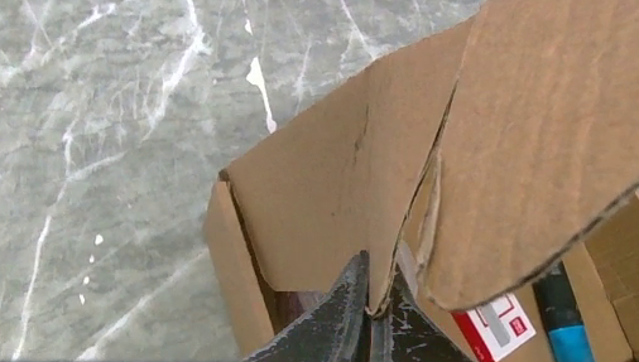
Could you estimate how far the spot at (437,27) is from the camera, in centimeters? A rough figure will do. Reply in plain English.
Estimated at 43 cm.
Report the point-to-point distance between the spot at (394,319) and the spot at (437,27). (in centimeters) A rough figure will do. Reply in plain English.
Straight line: 37 cm.
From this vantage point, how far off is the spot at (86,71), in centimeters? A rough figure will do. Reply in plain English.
Approximately 32 cm.
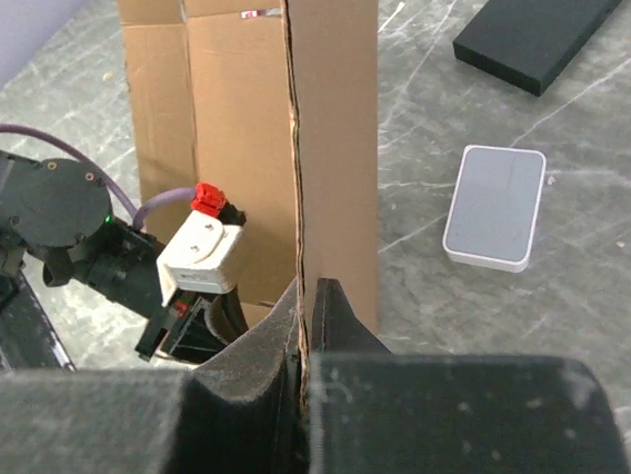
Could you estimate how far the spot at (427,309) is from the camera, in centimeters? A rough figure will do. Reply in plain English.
Estimated at 41 cm.
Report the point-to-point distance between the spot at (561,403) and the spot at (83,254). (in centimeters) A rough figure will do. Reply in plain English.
Straight line: 34 cm.
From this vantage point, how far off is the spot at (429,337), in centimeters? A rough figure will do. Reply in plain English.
Approximately 40 cm.
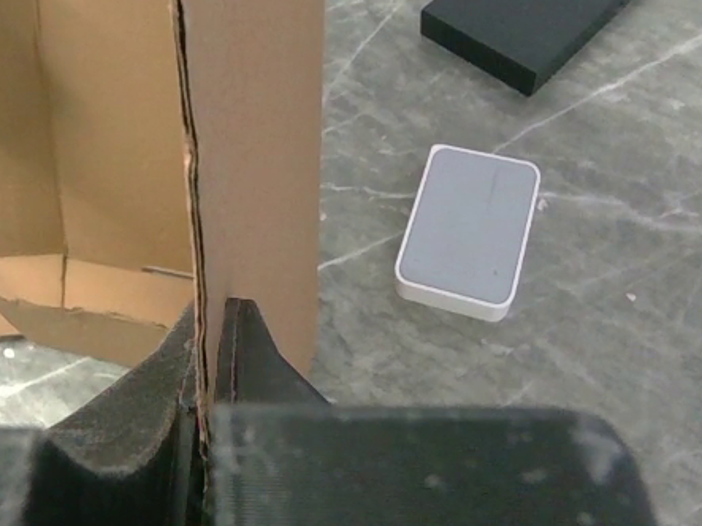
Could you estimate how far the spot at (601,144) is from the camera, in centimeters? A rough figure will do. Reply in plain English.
Estimated at 48 cm.
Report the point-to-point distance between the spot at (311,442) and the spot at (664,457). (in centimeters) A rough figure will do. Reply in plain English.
Straight line: 41 cm.
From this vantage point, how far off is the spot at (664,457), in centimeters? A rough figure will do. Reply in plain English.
Approximately 39 cm.
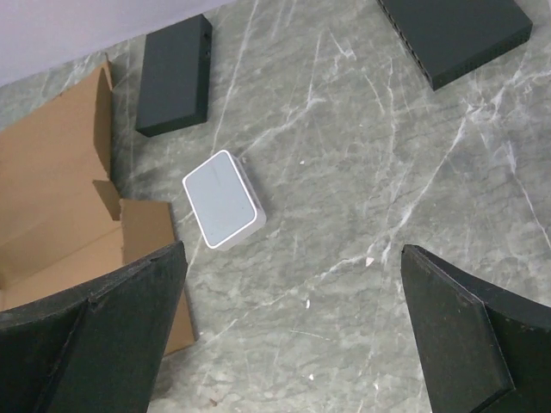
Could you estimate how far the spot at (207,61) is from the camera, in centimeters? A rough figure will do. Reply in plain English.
Estimated at 52 cm.
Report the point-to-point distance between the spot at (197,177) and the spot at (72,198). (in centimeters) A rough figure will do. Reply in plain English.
Straight line: 20 cm.
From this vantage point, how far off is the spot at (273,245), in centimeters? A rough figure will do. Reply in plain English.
Approximately 41 cm.
